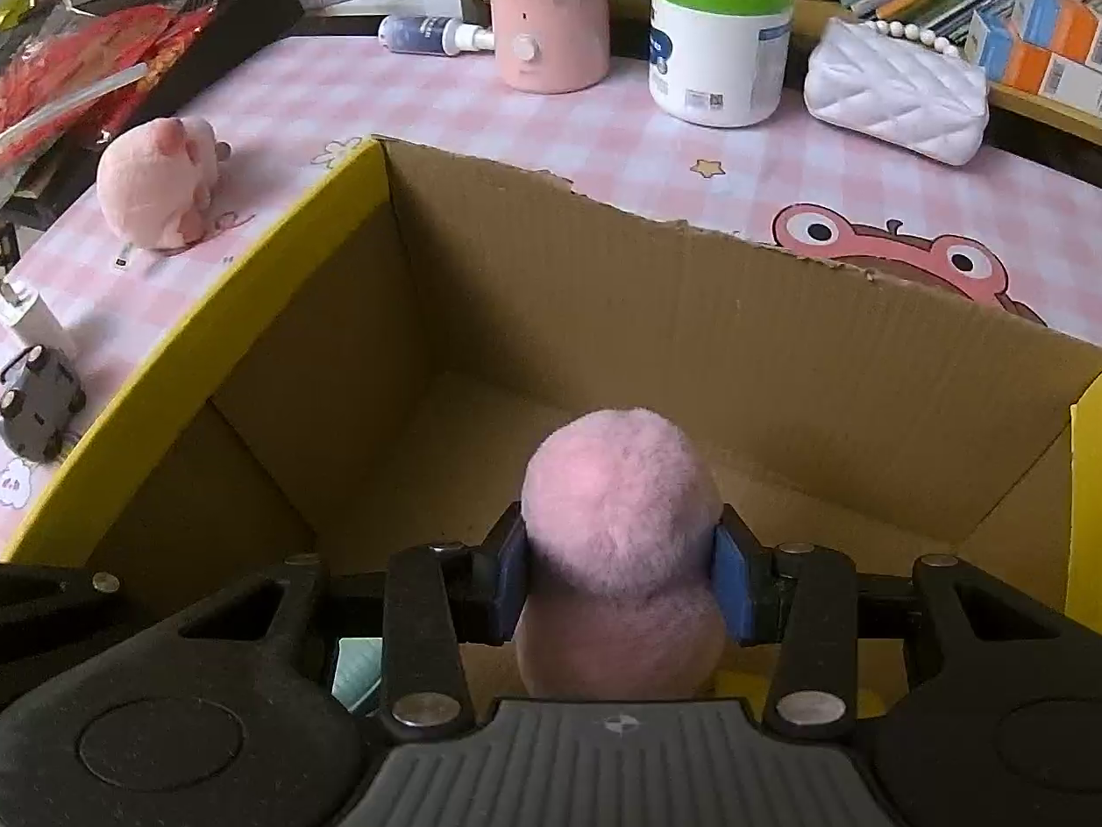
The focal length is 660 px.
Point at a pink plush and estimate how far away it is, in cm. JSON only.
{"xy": [620, 509], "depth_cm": 11.1}
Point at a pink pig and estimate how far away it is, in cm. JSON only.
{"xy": [159, 194], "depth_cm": 32.5}
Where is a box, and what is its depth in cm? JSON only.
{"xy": [309, 203], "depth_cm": 18.3}
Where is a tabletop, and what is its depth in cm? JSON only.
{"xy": [309, 80], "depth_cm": 49.7}
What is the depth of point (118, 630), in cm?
11.1
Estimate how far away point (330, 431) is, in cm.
22.9
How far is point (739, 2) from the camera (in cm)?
35.2
